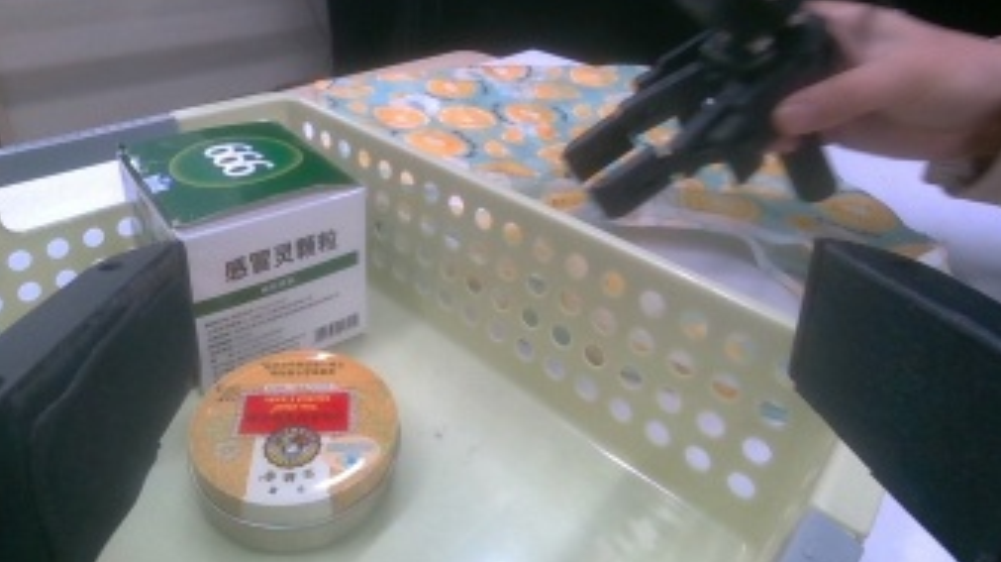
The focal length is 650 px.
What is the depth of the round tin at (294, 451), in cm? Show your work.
True span ≈ 6.7 cm
Opposite edges: (191, 451), (396, 451)
Span in the image = 396 - 191 = 205 px
Depth = focal length * true span / span in the image = 650 * 6.7 / 205 = 21.2 cm
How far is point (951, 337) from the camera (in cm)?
6.6
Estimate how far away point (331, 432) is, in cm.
21.5
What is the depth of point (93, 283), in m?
0.081
